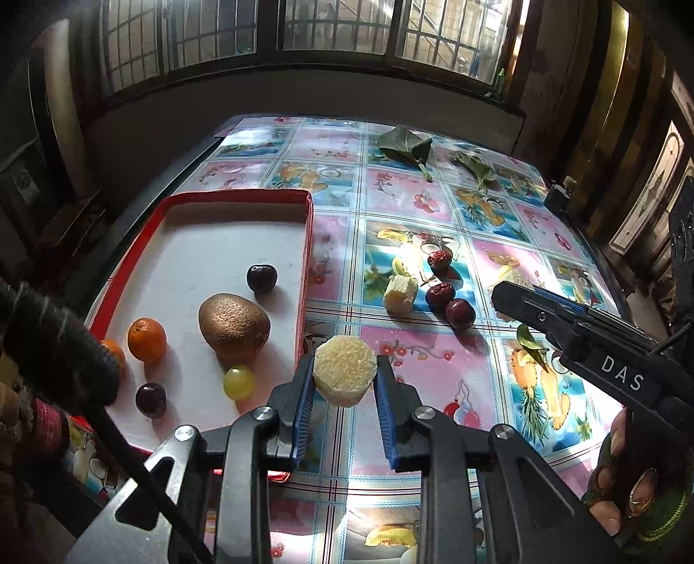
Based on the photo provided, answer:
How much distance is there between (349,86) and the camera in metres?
0.989

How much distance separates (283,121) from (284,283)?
0.476 meters

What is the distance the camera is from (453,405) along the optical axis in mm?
191

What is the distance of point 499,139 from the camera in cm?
112.1

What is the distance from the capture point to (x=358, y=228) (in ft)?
1.018

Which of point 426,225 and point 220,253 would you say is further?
point 426,225

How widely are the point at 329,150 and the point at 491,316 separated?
1.307 feet

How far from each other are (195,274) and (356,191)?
24.3 cm

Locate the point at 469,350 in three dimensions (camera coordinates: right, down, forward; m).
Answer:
(0.116, 0.053, 0.224)

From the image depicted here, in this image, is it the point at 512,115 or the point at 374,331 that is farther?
the point at 512,115

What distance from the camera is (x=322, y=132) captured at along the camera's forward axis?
1.608 ft

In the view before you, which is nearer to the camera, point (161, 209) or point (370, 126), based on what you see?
point (161, 209)

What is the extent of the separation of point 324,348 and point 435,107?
55.12 inches

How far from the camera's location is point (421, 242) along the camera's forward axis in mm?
307

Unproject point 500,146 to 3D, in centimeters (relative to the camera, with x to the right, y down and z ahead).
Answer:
(88.8, -83.4, 115.6)

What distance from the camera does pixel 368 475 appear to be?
15.6 cm

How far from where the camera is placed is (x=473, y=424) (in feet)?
0.596

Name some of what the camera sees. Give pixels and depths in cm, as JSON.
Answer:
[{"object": "green grape", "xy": [237, 382], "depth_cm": 16.7}, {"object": "kiwi", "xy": [233, 323], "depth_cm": 17.3}, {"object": "red tray", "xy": [243, 198], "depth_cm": 30.3}]
